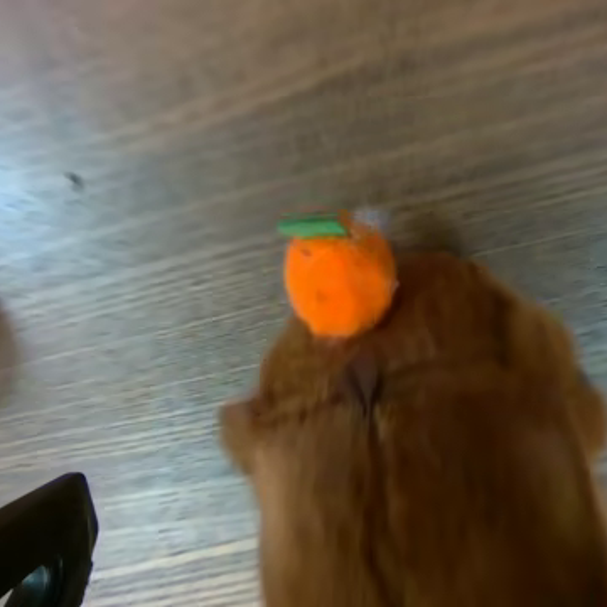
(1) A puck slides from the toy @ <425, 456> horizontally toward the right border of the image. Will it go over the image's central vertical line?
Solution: No
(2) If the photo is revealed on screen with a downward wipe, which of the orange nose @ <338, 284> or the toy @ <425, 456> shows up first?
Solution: The orange nose
